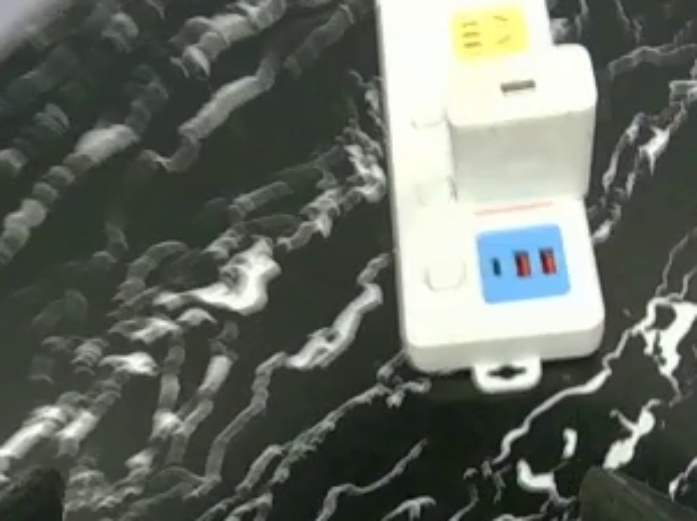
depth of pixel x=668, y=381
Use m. 0.361 m
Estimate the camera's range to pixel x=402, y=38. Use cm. 44.2 cm
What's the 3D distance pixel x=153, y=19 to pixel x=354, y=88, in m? 0.132 m
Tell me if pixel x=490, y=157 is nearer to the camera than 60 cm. Yes
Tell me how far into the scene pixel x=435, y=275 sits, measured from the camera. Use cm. 36.9 cm
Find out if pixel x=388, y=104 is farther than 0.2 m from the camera Yes
